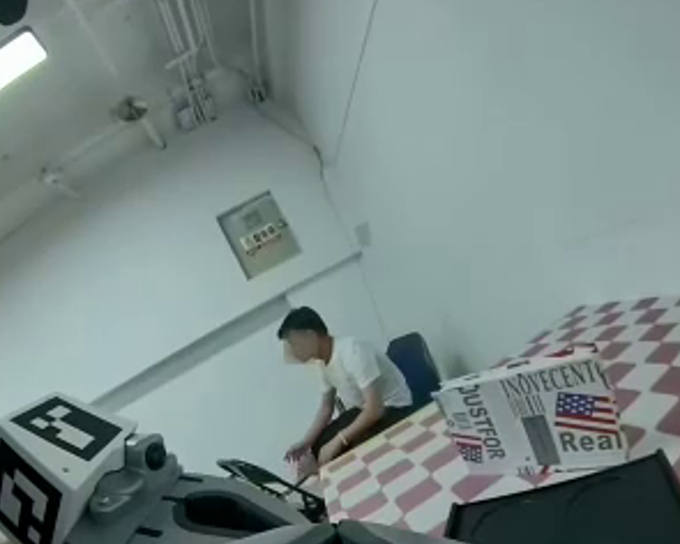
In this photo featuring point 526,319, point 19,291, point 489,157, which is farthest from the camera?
point 19,291

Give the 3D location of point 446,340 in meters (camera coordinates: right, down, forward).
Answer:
(0.689, 0.424, 2.166)

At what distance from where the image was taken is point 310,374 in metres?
2.571

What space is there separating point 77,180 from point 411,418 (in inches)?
120.62

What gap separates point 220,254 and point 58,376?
161.9 centimetres

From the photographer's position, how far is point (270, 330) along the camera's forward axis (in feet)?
8.495

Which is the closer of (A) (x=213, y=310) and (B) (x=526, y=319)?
(B) (x=526, y=319)

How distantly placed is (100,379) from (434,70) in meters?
2.844

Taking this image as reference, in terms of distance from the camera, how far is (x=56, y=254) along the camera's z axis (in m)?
2.386

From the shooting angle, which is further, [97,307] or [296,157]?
[296,157]

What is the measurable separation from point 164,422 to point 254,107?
8.723 feet

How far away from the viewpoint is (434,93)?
130.9 cm

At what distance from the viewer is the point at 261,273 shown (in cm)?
264.4

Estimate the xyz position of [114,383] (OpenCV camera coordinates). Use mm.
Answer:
(-1730, 780, 2275)

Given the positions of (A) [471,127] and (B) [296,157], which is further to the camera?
(B) [296,157]

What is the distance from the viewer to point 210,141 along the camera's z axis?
2779 mm

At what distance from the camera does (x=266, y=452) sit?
2.389 metres

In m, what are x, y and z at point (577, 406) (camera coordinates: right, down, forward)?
(0.302, 0.157, 0.365)

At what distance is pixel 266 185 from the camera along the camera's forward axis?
277.7cm

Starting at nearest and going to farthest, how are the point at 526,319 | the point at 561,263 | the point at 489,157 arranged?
the point at 561,263 < the point at 489,157 < the point at 526,319

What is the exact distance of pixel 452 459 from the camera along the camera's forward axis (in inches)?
22.71

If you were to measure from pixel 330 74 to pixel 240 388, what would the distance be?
2.186 meters

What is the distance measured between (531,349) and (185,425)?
2.424 m
